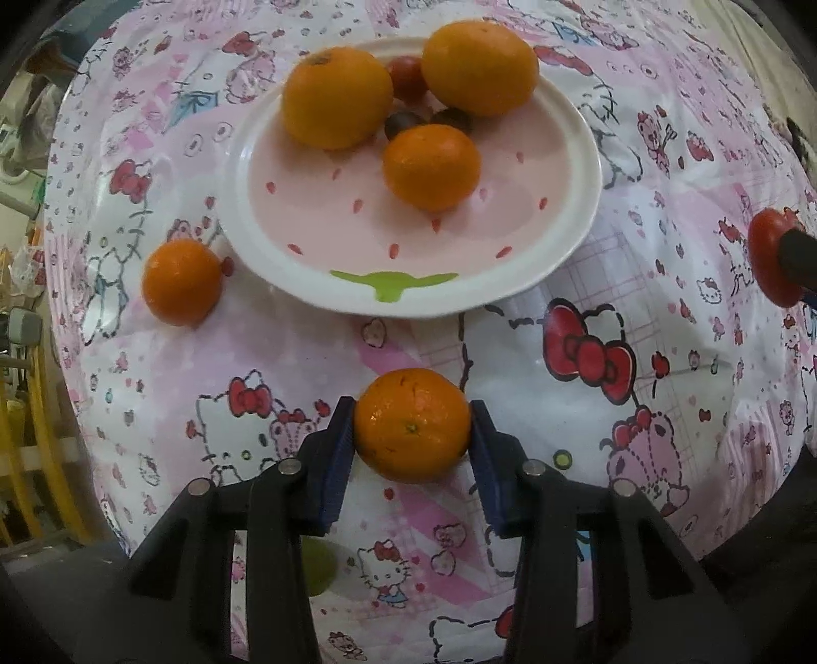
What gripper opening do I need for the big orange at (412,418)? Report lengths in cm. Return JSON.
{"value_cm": 3.9}

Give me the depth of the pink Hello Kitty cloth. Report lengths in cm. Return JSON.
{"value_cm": 12.3}

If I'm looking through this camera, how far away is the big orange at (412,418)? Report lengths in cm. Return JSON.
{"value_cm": 9.7}

